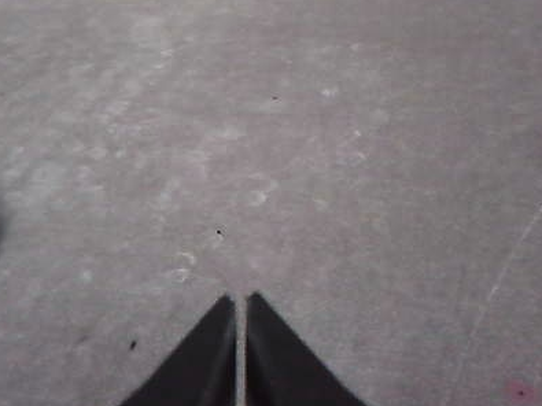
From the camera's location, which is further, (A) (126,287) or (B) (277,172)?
(B) (277,172)

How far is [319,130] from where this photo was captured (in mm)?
419

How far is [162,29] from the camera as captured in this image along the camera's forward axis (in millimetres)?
597

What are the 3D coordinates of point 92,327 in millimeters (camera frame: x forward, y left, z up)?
(284, 82, -57)

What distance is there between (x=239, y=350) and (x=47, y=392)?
0.266ft

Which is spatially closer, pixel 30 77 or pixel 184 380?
pixel 184 380

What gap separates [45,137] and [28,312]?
0.179m

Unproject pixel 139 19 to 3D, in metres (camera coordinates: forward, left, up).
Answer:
(0.624, 0.136, 0.190)

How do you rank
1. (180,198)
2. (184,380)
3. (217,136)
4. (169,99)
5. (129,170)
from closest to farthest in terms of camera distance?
(184,380) → (180,198) → (129,170) → (217,136) → (169,99)

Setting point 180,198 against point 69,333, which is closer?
point 69,333

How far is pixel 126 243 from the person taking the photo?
331 mm

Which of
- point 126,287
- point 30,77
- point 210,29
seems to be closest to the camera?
point 126,287

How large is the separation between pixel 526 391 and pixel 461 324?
3.8cm

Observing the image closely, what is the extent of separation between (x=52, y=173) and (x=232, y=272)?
0.521 feet

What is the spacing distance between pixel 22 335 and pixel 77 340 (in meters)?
0.027

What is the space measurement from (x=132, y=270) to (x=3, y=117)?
0.229 metres

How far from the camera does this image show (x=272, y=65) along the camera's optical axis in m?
0.512

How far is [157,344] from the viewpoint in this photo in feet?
0.897

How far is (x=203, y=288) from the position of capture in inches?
11.81

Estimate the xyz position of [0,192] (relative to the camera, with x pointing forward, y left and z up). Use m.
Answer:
(0.380, 0.169, 0.006)

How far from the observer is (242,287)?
30.0 cm

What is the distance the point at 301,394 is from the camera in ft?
0.280

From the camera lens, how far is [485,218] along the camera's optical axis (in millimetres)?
335
